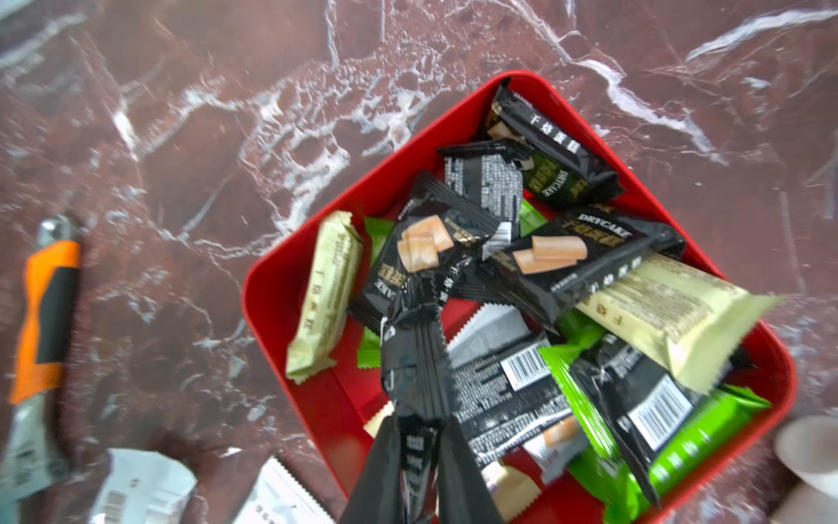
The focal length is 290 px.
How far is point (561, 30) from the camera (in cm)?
21.4
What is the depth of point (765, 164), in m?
0.19
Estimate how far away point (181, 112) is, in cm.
23.1
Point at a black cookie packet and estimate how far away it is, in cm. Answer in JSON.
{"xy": [621, 239], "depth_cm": 13.3}
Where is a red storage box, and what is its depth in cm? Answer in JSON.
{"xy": [338, 397], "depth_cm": 17.4}
